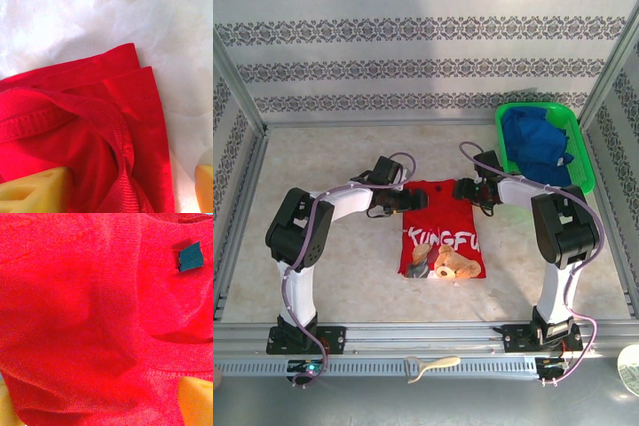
Camera-to-twisted collar at pixel (x=118, y=133) range (cm)?
=> 8.4 cm
The twisted collar at pixel (x=118, y=133): lateral and vertical shift needed to align the TCP (cm)?
=> left 0.7 cm and up 2.5 cm
